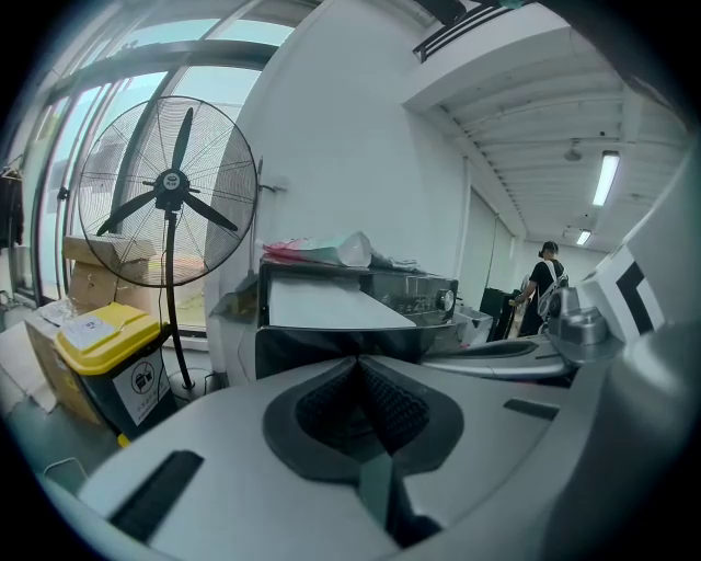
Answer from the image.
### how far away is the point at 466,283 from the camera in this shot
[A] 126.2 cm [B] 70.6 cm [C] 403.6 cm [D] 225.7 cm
D

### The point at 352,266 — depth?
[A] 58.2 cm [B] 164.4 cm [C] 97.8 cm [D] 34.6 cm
D

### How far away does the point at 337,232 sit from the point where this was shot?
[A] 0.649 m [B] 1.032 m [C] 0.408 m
B

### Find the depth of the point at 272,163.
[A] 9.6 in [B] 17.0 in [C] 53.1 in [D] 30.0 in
D

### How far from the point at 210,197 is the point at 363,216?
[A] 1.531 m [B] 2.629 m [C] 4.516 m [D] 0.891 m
D

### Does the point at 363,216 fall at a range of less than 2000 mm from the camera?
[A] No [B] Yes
B

